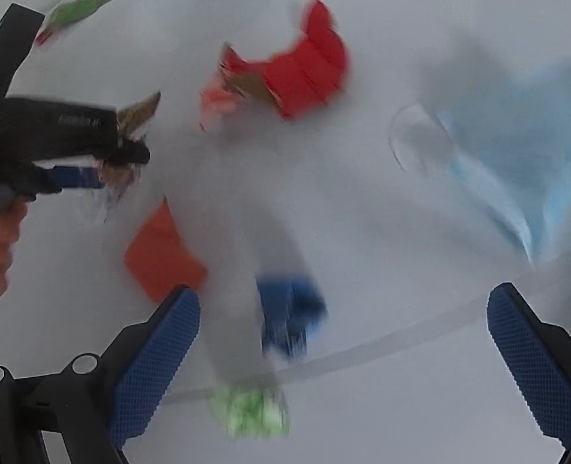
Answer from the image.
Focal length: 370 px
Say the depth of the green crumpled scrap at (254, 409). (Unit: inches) 7.1in
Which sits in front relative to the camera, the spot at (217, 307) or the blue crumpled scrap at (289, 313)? the blue crumpled scrap at (289, 313)
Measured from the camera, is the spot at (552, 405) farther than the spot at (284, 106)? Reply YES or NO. NO
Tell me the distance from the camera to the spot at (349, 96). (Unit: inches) 10.6in
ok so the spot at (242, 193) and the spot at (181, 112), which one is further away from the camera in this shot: the spot at (181, 112)
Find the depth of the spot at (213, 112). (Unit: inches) 10.7in
